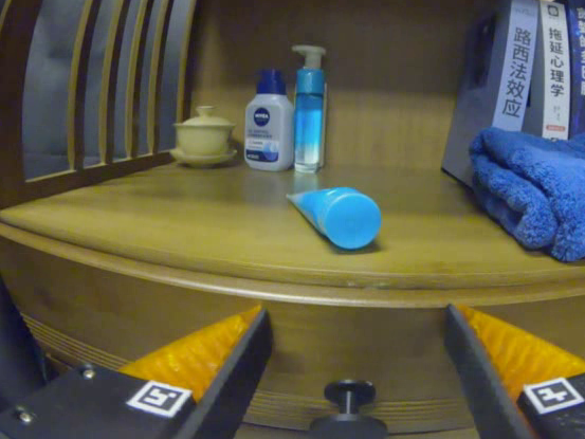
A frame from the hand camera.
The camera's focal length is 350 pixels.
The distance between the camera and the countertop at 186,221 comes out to 22.8 centimeters.
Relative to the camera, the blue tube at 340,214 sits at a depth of 17.5 centimeters.
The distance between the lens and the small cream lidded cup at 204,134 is 41.9 centimeters.
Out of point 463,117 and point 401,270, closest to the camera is point 401,270.
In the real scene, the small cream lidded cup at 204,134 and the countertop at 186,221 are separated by 23.0 centimeters, point to point.
